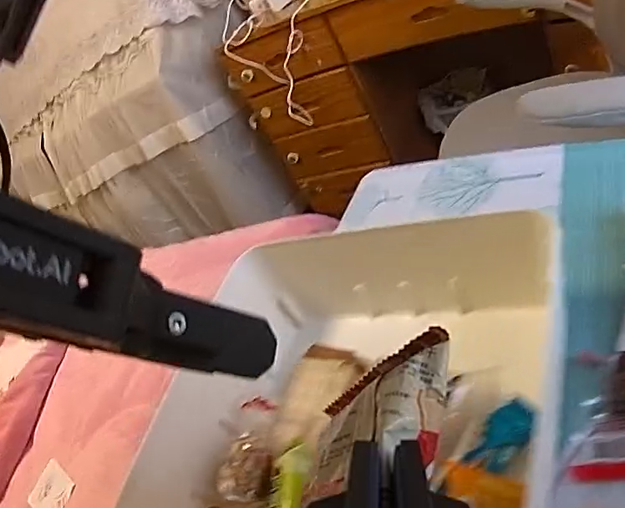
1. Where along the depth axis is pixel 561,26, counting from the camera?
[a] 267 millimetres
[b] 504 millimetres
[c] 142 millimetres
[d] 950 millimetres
d
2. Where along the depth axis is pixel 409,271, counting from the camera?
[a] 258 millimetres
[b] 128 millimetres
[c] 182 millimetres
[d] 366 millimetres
d
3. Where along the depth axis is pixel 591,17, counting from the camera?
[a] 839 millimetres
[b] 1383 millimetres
a
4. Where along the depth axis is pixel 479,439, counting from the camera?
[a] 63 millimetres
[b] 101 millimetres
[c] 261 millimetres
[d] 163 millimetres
c
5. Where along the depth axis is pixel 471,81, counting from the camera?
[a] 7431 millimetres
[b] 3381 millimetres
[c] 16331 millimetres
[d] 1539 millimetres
d
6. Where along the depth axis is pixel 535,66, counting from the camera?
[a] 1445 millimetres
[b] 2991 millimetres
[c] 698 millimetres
a
